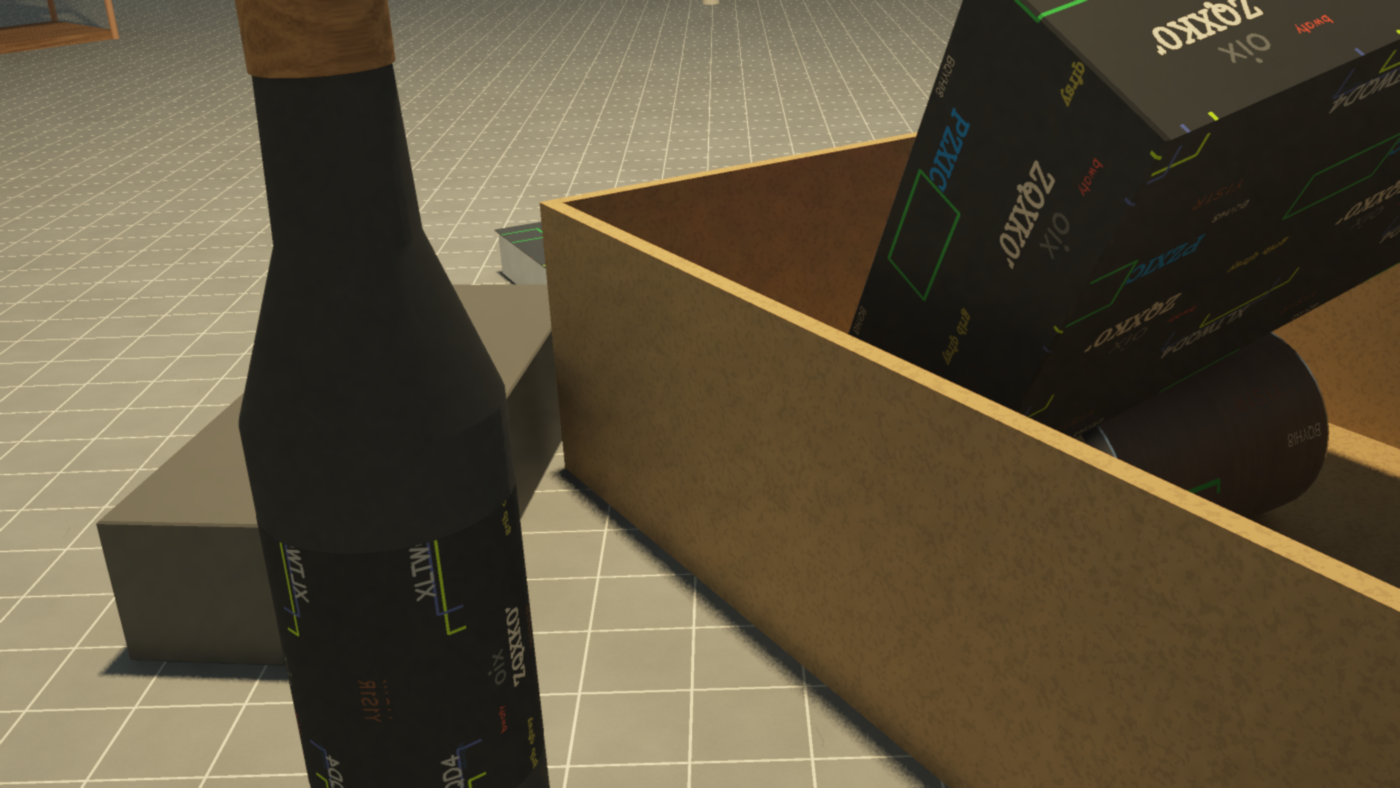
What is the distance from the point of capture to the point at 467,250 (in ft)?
2.98

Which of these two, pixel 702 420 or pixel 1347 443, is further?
pixel 1347 443

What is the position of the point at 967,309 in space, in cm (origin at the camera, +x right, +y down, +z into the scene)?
(7.6, -2.4, 37.5)

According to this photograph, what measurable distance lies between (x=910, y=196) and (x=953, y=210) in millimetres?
19

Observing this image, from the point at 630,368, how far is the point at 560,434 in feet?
0.39

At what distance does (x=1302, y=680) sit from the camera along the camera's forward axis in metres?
0.26

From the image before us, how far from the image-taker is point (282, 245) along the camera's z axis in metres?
0.28

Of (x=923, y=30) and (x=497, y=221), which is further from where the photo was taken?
(x=923, y=30)

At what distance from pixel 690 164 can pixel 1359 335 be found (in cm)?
64.4

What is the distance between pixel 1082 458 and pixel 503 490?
0.13 metres

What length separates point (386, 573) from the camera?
0.949 ft

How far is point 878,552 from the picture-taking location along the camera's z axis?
38.3 centimetres

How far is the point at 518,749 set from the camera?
1.069 feet

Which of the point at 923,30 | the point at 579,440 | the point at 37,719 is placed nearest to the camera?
the point at 37,719

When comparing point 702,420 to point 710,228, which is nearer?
point 702,420

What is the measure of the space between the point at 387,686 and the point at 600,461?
254 millimetres

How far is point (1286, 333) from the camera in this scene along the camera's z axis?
59.3cm

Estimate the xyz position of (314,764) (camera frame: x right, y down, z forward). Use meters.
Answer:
(-0.093, 0.089, 0.320)

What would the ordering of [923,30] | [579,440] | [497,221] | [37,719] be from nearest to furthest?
[37,719], [579,440], [497,221], [923,30]

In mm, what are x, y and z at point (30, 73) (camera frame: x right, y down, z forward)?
(-901, -431, 1788)

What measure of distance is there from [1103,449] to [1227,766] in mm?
161

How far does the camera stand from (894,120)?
1.24 meters

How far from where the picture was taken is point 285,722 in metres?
0.42
